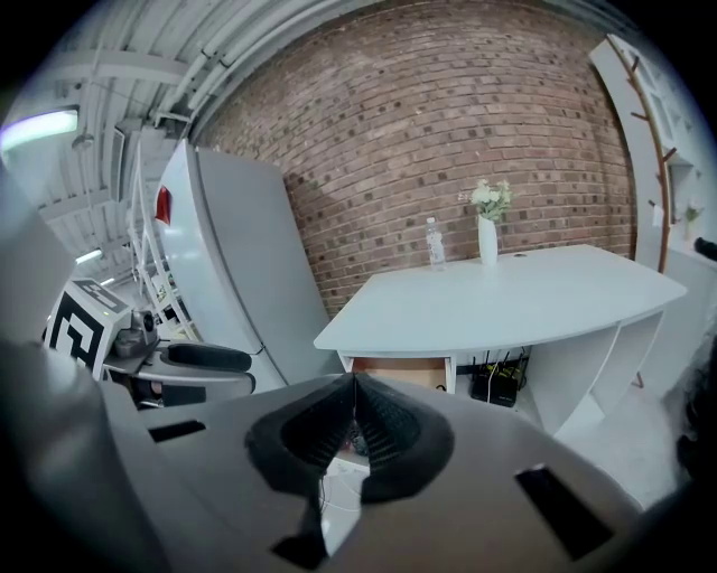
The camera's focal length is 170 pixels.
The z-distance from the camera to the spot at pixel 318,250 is 96.0 centimetres.
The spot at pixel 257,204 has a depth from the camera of 63.1 centimetres.
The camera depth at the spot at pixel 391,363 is 51.1 centimetres.
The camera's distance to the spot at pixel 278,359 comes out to 62.9 centimetres.
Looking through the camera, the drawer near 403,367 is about 49.8 centimetres away.
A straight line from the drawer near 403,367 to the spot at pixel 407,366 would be 1.3 centimetres long.
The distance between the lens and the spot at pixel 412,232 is 76.7 centimetres.
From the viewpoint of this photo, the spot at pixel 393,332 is 37.3 centimetres away.
